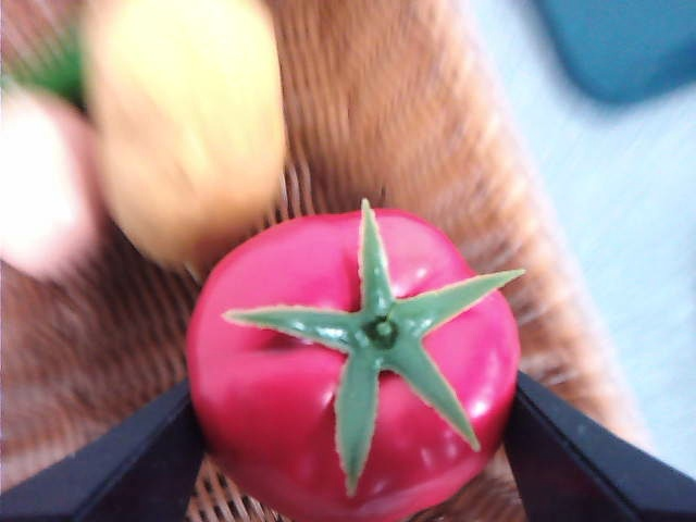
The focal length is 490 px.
Q: Give an estimate of the distance between the surface at x=238, y=117 and the surface at x=276, y=120. (in cm)
A: 1.7 centimeters
Q: the glossy red tomato at x=359, y=359 vs the surface at x=632, y=462, which is further away
A: the glossy red tomato at x=359, y=359
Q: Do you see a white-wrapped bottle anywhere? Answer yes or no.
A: no
